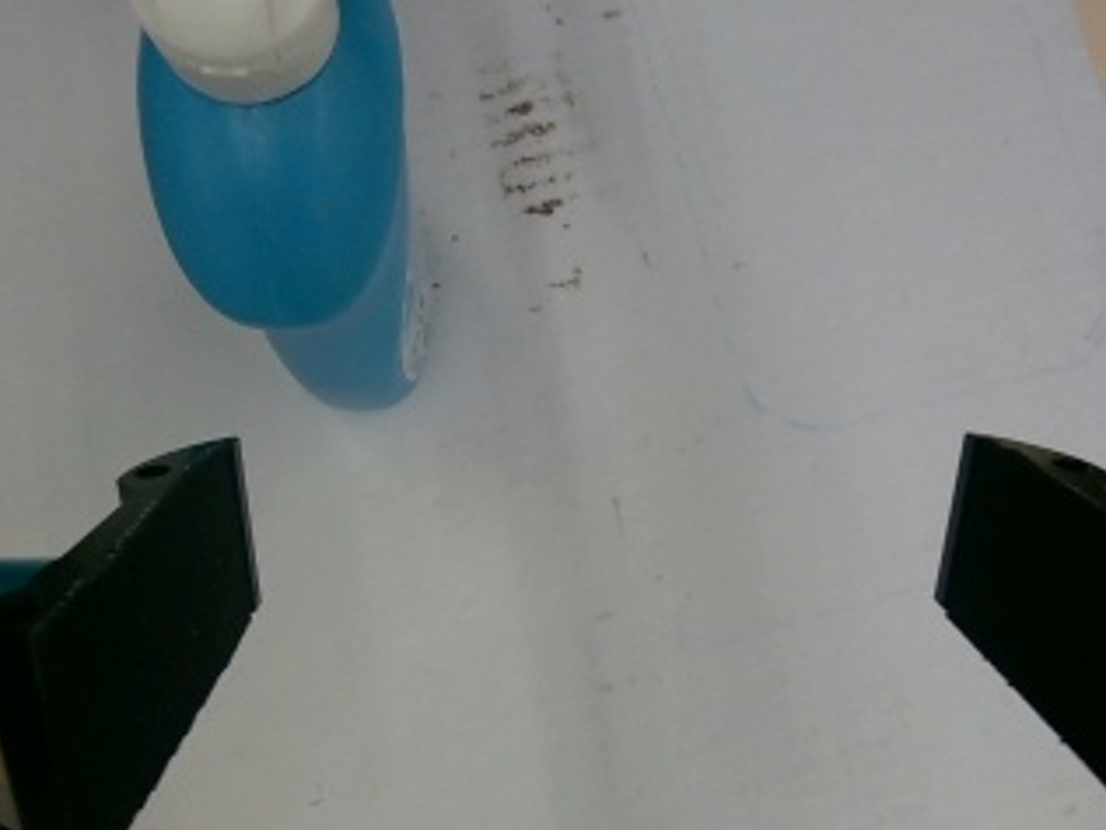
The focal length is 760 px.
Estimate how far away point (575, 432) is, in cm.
30.6
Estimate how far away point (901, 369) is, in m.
0.32
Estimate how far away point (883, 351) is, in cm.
31.9
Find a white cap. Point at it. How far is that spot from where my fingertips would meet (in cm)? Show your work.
Where the fingertips would meet: pixel (573, 464), depth ≈ 11.2 cm
White cap: pixel (250, 47), depth ≈ 12.5 cm
Ahead = object depth - fingertip depth = 12.5 - 11.2 = 1.3 cm
Right of the fingertips ≈ -5.2 cm
Down from the fingertips ≈ -6.8 cm
Total distance = √(ahead² + right² + down²) = √(1.3² + (-5.2)² + (-6.8)²) = 8.7 cm
